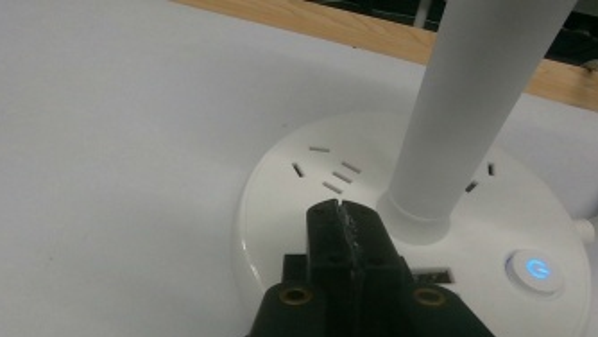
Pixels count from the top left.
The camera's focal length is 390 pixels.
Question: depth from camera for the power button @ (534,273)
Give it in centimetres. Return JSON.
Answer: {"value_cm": 11.5}

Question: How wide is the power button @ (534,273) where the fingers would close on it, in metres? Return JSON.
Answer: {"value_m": 0.017}

